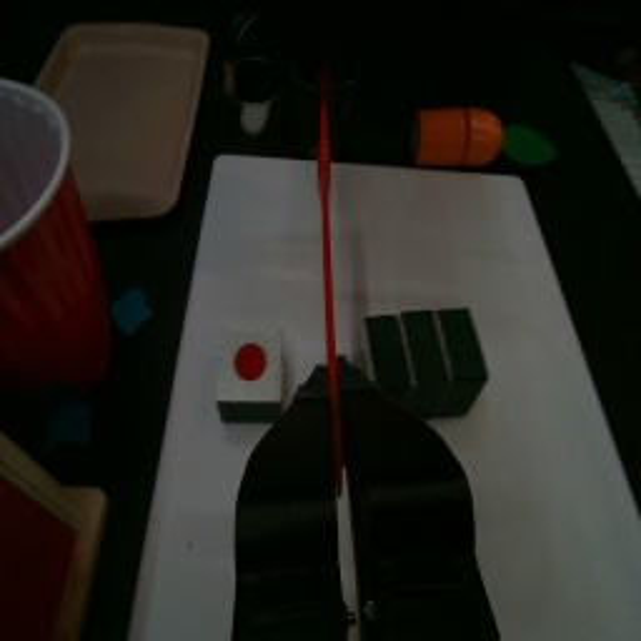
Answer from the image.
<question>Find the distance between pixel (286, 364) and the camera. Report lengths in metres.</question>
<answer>I'd say 0.267 metres.</answer>
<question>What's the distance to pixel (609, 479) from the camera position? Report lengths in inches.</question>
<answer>9.5 inches.</answer>
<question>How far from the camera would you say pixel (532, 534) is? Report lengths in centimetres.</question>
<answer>Around 22.8 centimetres.</answer>
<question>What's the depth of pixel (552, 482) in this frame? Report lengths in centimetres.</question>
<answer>About 24.2 centimetres.</answer>
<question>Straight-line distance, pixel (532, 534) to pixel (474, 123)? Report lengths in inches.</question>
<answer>Best guess: 10.4 inches.</answer>
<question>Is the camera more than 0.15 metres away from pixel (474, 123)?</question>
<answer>yes</answer>
